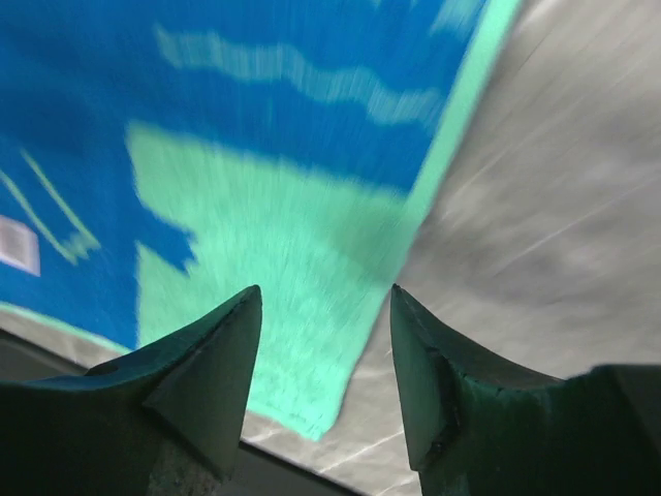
To line the gripper up with the towel at [200, 150], it needs to move 6 centimeters to the left.
The approach-axis offset between the TCP and the towel at [200, 150] is 7 centimeters.
The remaining forward travel before the fingers are even with the white tag at [19, 243] is 7 centimeters.
The off-center distance of the white tag at [19, 243] from the gripper centerline is 18 centimeters to the left.
